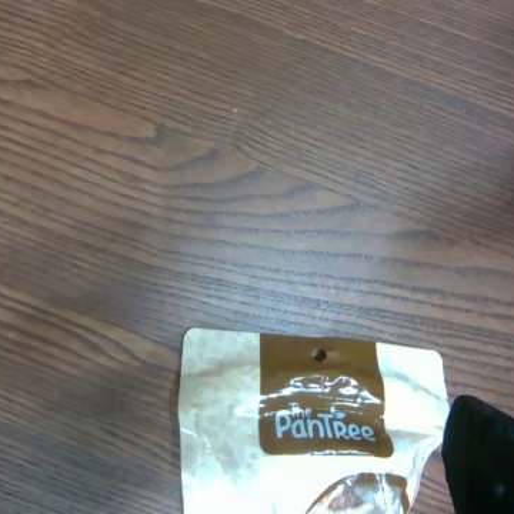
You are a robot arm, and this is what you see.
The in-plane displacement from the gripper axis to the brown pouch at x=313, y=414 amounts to 6 cm right and 11 cm down.
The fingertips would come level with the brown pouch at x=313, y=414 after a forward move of 11 cm.
